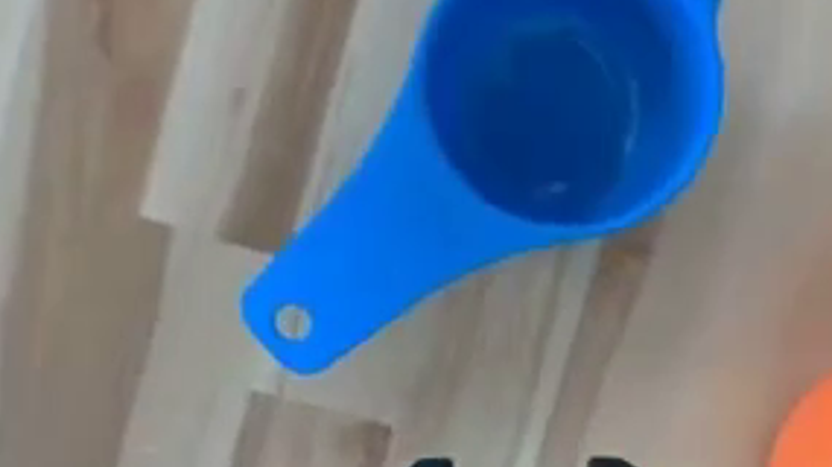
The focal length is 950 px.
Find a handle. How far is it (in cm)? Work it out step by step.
Location: (401, 232)
Edges: (281, 360), (463, 182)
Size in the image = √((463 − 281)² + (360 − 182)²) = 255 px
True size ≈ 6.6 cm
Depth = focal length × true size ÷ size in the image = 950 × 6.6 ÷ 255 = 24.6 cm
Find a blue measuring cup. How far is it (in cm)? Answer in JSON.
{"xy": [544, 138], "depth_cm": 27.5}
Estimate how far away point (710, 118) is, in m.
0.227
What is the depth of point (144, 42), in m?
0.269
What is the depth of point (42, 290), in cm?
27.2
